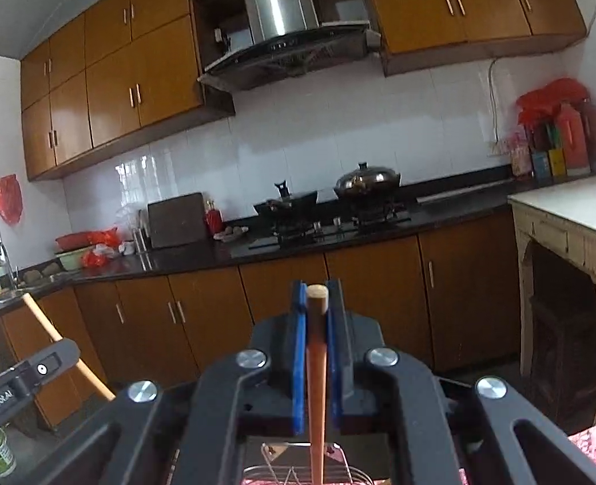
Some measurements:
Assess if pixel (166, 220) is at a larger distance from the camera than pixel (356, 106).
yes
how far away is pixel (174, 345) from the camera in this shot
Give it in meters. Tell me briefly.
Its depth is about 1.66 meters.
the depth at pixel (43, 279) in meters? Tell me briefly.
About 1.90 meters from the camera.
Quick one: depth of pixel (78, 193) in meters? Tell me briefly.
2.32 meters from the camera.
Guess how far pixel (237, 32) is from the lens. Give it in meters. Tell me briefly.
Approximately 1.79 meters.
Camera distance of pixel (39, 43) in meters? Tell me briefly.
The depth is 1.72 meters.
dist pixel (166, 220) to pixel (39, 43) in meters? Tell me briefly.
Roughly 1.68 meters.
